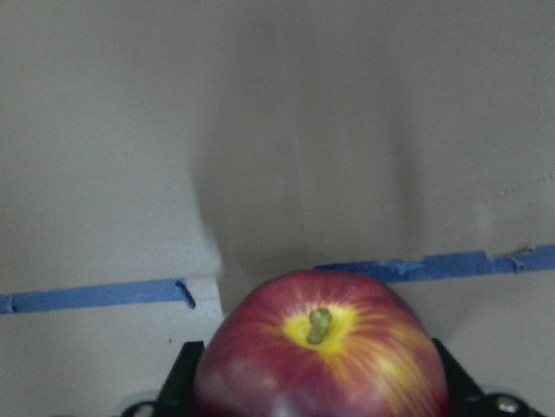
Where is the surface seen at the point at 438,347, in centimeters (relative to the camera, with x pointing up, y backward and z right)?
(-4.7, -13.8, 5.5)

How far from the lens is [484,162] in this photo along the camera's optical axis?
12.8cm

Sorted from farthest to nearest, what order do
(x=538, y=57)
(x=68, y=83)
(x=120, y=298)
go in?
(x=120, y=298), (x=68, y=83), (x=538, y=57)

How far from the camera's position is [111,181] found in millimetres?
147

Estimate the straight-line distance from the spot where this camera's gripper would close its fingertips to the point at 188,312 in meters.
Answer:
0.051

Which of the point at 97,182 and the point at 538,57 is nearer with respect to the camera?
the point at 538,57

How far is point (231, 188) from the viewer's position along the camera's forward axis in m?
0.142

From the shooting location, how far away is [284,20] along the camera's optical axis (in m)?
0.121

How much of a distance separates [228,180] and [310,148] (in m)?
0.031

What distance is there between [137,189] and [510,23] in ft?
0.426

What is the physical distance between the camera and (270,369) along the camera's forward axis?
109 mm

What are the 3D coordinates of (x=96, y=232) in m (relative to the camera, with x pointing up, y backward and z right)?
(-0.009, -0.156, -0.070)

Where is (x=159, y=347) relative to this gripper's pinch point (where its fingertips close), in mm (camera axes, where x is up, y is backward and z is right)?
(-1, -12, -63)

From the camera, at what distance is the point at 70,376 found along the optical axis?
18.6 cm

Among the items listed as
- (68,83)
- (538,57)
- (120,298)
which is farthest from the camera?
(120,298)

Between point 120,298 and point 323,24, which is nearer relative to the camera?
point 323,24

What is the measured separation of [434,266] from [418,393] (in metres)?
0.052

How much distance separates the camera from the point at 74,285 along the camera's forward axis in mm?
166

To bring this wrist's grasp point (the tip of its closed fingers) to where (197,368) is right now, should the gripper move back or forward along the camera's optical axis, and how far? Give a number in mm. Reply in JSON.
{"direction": "back", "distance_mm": 34}

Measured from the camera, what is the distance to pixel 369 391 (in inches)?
3.95

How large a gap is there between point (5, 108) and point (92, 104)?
3.3 cm

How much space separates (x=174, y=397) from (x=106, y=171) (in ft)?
0.266

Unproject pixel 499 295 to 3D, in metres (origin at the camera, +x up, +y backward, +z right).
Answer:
(-0.031, -0.144, 0.079)

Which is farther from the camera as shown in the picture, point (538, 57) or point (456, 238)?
point (456, 238)

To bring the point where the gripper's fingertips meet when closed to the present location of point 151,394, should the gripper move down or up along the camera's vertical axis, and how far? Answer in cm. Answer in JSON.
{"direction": "down", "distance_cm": 2.7}

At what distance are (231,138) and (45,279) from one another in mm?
101

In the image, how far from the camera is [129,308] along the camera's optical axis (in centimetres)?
16.7
